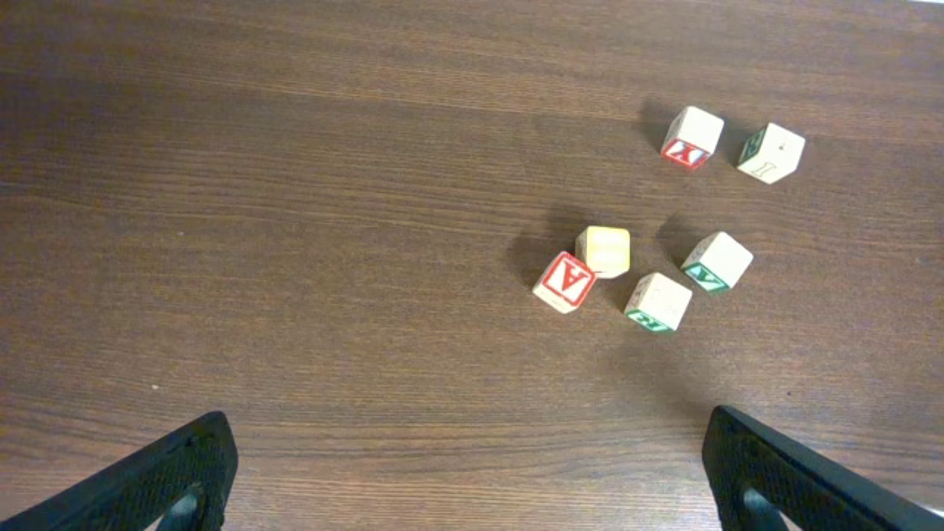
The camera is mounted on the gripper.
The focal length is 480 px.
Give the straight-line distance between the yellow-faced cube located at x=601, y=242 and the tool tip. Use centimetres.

26.2 centimetres

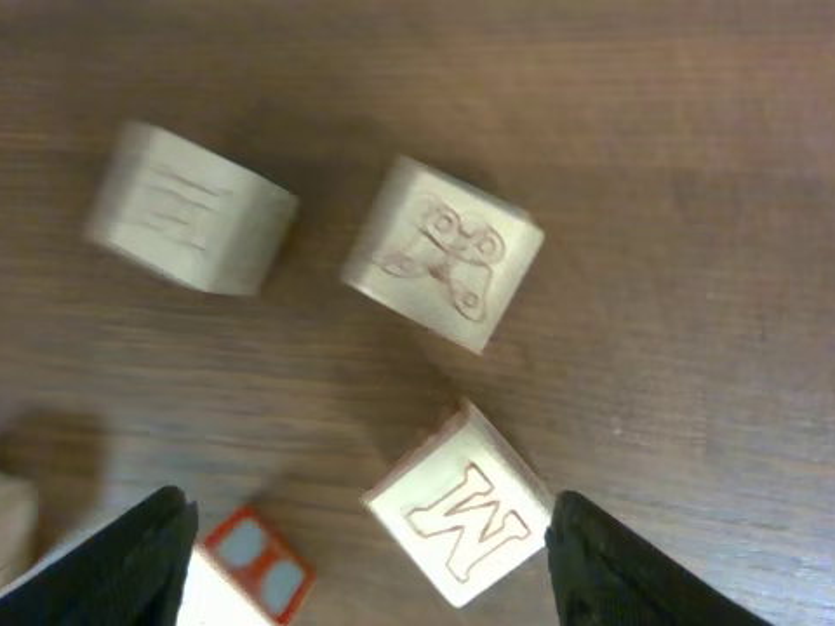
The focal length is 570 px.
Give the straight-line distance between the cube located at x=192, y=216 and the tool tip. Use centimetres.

7.4 centimetres

